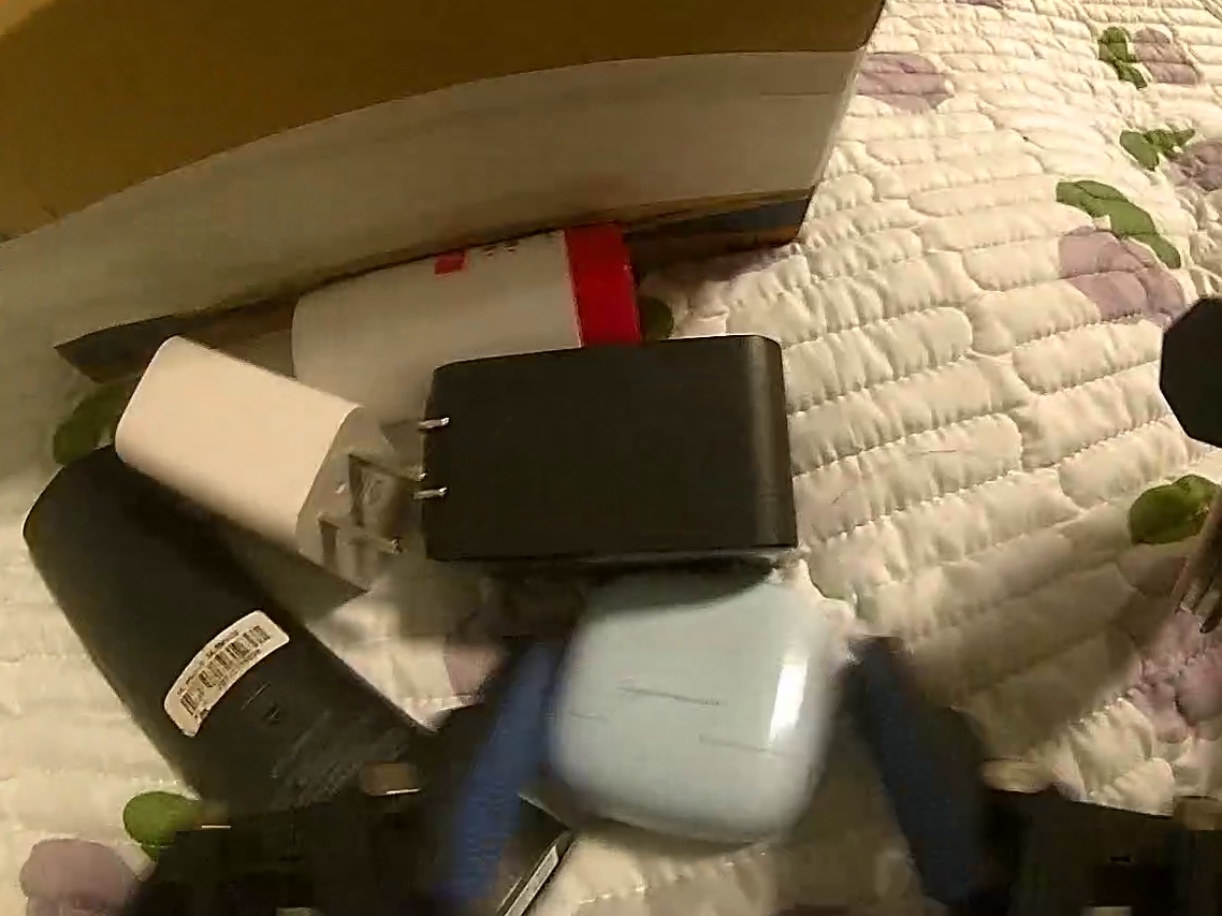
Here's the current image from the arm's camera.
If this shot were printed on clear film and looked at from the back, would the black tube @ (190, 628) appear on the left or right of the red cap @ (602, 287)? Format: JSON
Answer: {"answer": "right"}
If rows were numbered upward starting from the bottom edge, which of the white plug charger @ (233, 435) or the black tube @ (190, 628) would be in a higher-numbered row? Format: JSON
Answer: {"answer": "the white plug charger"}
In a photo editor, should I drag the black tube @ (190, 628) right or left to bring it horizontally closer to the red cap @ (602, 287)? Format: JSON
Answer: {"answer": "right"}
